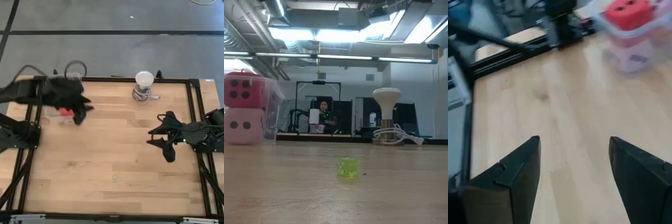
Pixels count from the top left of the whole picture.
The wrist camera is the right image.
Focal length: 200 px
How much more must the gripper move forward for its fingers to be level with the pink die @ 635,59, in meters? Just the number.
0.407
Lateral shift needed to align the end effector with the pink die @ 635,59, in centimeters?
17.5 right
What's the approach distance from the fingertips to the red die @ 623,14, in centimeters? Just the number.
36.2
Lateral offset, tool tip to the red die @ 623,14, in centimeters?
12.4 right
